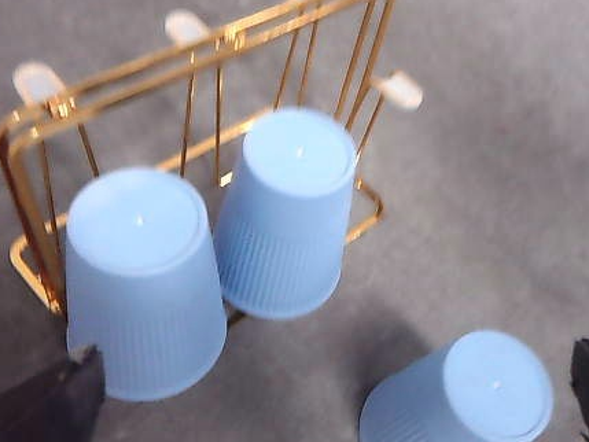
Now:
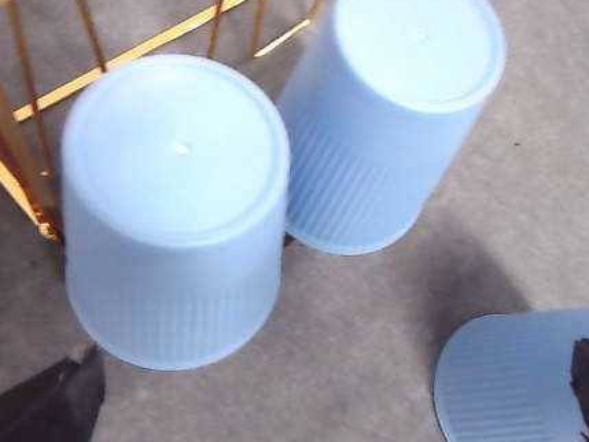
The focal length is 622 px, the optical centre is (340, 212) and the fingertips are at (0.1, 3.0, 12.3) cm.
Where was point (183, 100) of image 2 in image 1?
[143, 192]
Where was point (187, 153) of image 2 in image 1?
[143, 220]
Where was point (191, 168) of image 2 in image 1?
[145, 229]
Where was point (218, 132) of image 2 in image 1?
[163, 209]
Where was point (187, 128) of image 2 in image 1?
[143, 205]
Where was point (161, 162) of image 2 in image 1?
[126, 226]
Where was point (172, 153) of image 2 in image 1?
[133, 220]
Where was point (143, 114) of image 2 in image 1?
[117, 200]
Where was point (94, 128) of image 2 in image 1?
[85, 207]
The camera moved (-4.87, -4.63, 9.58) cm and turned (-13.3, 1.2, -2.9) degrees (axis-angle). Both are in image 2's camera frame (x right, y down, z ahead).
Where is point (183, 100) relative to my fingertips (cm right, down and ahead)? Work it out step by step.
Same point in image 1: (143, 192)
Lens distortion: small
Corrected for the turn = (143, 192) rotated by (13.3, -1.2, 2.9) degrees = (126, 32)
Shift in y = 32 - 100 = -68 px
Pixels from centre = 32 - 212 = -180 px
Depth = (focal length * move down - pixels from centre * move ahead) / shift = (622 * (-4.63) - (-180) * 9.58) / (-68) = (-2879.86 - (-1724.4)) / (-68) = -1155.46 / (-68) = 17.0 cm
Right of the camera = (x - centre x) * depth / focal length = (183 - 340) * 17.0 / 622 = -4.3 cm
Down from the camera = (y - centre y) * depth / focal length = (100 - 212) * 17.0 / 622 = -3.1 cm
Offset = (right, down, depth) - fingertips = (-4.3, -3.1, 17.0) - (0.1, 3.0, 12.3) = (-4.4, -6.1, 4.7) cm
Would the fingertips close on that exact spot? no
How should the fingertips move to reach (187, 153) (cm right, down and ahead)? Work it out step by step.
Same point in image 1: (143, 220)
Lens distortion: small
Corrected for the turn = (143, 220) rotated by (13.3, -1.2, 2.9) degrees = (127, 62)
Shift in y = 62 - 153 = -91 px
Pixels from centre = 62 - 212 = -150 px
Depth = (focal length * move down - pixels from centre * move ahead) / shift = (622 * (-4.63) - (-150) * 9.58) / (-91) = (-2879.86 - (-1437)) / (-91) = -1442.86 / (-91) = 15.9 cm
Right of the camera = (x - centre x) * depth / focal length = (187 - 340) * 15.9 / 622 = -3.9 cm
Down from the camera = (y - centre y) * depth / focal length = (153 - 212) * 15.9 / 622 = -1.5 cm
Offset = (right, down, depth) - fingertips = (-3.9, -1.5, 15.9) - (0.1, 3.0, 12.3) = (-4.0, -4.5, 3.6) cm
Would the fingertips close on that exact spot? no
